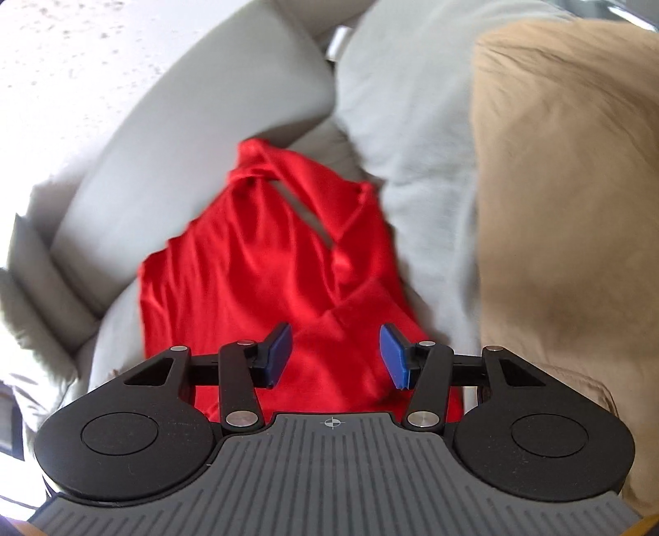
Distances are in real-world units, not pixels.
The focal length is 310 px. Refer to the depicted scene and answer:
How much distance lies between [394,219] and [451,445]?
177mm

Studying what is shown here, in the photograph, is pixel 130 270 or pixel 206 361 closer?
pixel 206 361

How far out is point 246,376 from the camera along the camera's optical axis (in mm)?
75

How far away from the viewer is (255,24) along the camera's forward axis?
1.204 feet

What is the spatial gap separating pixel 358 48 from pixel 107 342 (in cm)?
71.4

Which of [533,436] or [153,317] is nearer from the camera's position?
[533,436]

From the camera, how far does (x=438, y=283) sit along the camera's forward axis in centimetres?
17.0

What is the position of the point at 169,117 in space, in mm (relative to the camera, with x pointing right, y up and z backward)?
(-301, 262, -449)

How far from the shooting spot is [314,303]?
0.245 meters

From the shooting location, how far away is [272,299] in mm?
278

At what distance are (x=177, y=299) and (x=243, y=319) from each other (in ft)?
0.591

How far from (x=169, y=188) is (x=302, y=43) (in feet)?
1.183

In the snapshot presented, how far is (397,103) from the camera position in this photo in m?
0.233

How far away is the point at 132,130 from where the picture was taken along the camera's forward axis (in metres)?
0.460

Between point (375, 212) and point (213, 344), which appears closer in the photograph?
point (375, 212)

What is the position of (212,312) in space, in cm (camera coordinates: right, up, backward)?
(-14.0, -5.6, -32.5)

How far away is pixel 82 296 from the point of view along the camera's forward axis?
0.704 meters

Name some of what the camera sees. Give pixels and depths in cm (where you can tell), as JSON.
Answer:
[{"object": "grey cushion", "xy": [412, 123], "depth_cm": 21.1}, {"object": "tan cloth", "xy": [568, 215]}]
